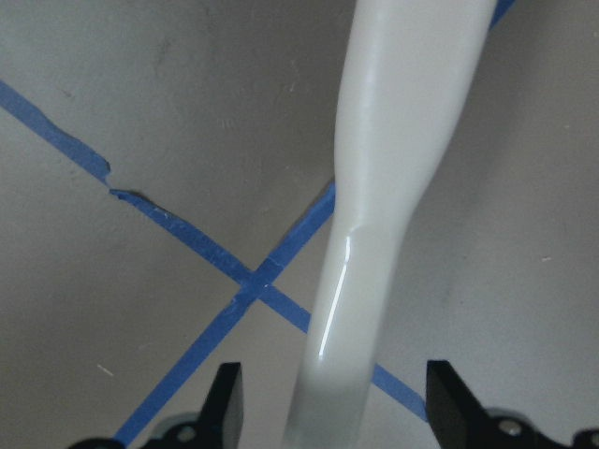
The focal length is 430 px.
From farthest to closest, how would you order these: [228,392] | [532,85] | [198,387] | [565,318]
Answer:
1. [198,387]
2. [565,318]
3. [532,85]
4. [228,392]

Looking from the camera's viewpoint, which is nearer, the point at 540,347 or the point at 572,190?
the point at 572,190

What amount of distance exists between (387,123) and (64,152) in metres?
0.146

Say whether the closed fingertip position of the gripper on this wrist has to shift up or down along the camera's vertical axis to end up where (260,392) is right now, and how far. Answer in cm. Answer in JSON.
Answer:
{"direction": "down", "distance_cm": 2.8}

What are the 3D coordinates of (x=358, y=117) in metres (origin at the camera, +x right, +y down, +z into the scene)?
(0.016, -0.031, 0.131)

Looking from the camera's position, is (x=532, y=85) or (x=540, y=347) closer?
(x=532, y=85)

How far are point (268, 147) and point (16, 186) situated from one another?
0.118 metres

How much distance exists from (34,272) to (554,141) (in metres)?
0.244

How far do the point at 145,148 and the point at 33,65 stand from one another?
0.186ft

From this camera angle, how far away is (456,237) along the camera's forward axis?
0.635 ft

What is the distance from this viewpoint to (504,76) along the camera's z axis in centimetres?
17.2

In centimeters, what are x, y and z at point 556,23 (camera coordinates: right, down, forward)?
(9.7, -7.6, 16.5)

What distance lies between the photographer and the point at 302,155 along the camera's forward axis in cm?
18.7

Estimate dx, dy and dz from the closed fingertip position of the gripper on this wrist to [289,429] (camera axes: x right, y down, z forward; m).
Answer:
(-0.017, 0.018, 0.002)

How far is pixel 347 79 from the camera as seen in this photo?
0.133 m

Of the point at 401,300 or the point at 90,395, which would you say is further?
the point at 90,395

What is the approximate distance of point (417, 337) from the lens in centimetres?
20.9

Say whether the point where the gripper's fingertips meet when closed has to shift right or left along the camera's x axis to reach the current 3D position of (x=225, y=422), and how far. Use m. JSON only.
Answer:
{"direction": "left", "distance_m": 0.033}

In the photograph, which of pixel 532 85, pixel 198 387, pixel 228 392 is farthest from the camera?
pixel 198 387

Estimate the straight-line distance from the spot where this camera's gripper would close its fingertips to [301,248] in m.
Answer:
0.064

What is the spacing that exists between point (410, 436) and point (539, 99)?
175mm

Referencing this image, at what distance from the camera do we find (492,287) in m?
0.200

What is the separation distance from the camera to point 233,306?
21.0cm

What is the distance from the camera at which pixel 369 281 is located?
0.131 metres

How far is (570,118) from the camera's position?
0.578 ft

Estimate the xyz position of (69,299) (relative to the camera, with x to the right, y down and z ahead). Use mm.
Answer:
(-116, 39, 213)

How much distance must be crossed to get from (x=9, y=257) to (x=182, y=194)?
0.093 meters
